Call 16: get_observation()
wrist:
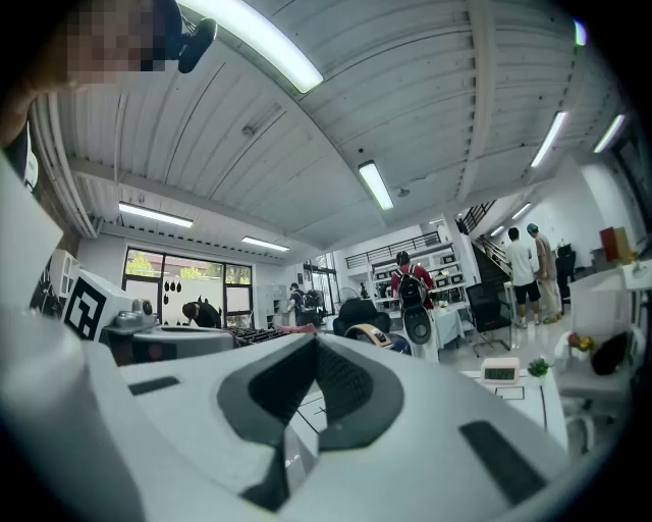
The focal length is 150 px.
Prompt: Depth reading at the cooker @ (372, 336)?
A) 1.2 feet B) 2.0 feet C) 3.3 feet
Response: A) 1.2 feet

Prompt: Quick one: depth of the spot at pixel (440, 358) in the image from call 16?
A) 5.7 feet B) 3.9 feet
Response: A) 5.7 feet

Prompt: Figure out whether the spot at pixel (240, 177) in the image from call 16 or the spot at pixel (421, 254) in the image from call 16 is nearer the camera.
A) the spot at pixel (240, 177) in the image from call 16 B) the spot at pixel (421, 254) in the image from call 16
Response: A) the spot at pixel (240, 177) in the image from call 16

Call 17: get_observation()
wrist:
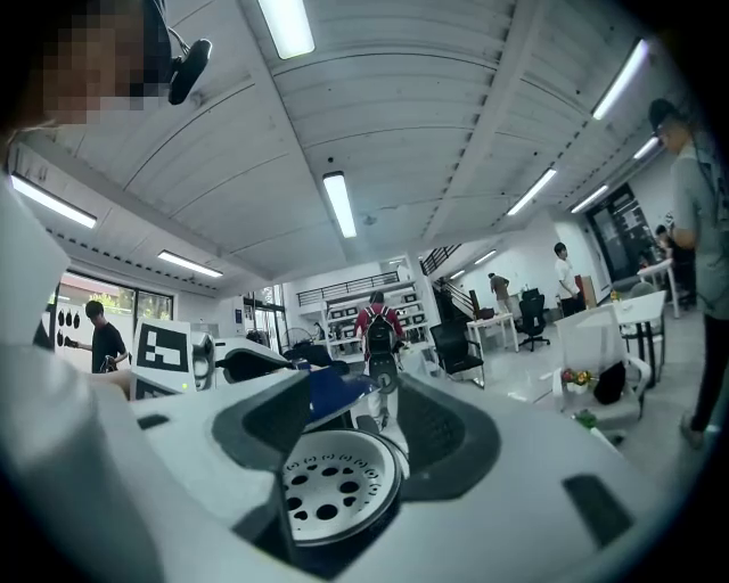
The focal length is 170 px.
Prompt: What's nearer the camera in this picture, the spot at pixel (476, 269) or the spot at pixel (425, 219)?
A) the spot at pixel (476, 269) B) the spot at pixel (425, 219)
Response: B) the spot at pixel (425, 219)

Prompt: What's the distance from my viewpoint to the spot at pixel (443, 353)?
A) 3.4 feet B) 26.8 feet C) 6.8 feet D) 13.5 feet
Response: C) 6.8 feet

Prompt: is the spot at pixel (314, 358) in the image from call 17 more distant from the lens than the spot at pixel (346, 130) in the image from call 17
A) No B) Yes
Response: A) No

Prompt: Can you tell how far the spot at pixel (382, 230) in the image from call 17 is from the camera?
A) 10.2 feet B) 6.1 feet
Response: A) 10.2 feet

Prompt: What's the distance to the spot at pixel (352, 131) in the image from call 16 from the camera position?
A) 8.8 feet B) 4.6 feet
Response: B) 4.6 feet

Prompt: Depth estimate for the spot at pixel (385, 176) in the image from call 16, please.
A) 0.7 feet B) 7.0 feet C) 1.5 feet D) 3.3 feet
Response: B) 7.0 feet

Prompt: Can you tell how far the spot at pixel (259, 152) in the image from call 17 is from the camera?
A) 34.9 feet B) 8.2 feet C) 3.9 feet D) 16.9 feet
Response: C) 3.9 feet

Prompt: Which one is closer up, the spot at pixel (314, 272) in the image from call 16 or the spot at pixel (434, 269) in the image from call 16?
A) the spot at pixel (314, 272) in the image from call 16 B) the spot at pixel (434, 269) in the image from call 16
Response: B) the spot at pixel (434, 269) in the image from call 16

